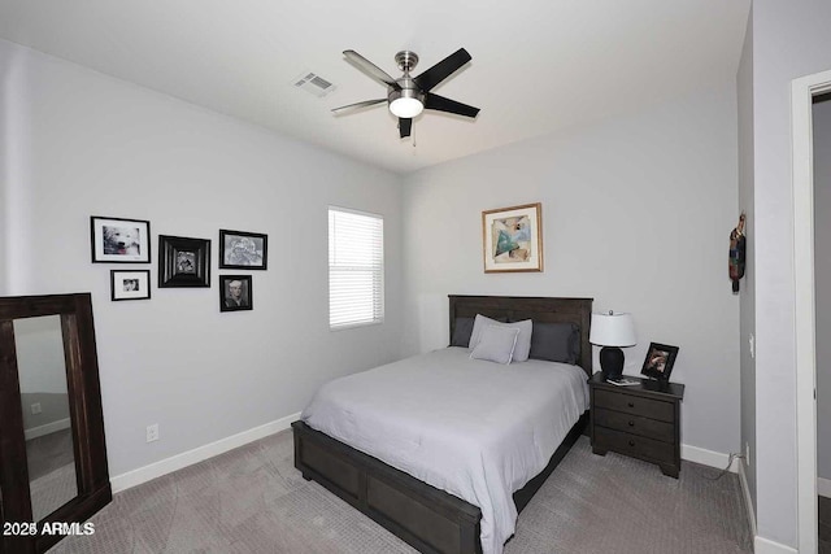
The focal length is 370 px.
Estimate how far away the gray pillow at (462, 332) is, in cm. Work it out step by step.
Edge pixels: (464, 317), (459, 347)
Real span ≈ 33.6 cm
Span in the image = sqrt((464 - 459)^2 + (347 - 317)^2) = 30 px
Distance = focal length * real span / span in the image = 370 * 33.6 / 30 = 414.4 cm
